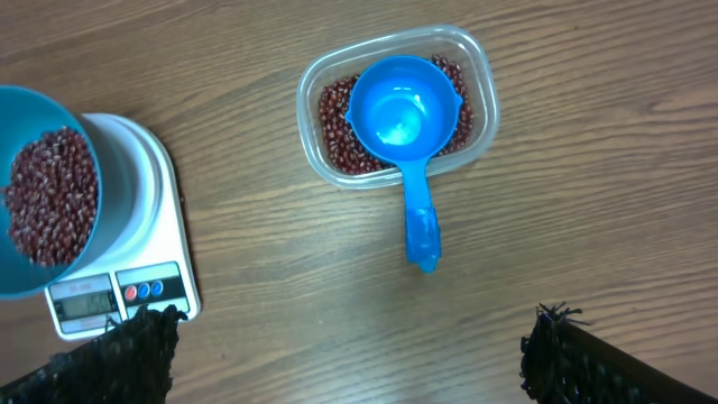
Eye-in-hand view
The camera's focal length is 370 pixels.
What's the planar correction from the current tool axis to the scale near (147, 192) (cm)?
The sideways and vertical offset from the gripper's axis to the scale near (147, 192) is 20.0 cm to the left and 6.5 cm down.
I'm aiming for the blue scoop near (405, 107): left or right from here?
In this image, the blue scoop near (405, 107) sits on the gripper's right.
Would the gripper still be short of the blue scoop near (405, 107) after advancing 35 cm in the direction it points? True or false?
false
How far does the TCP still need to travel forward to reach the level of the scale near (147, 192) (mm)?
Along where the gripper points, the separation between its tips and the scale near (147, 192) is 244 mm.
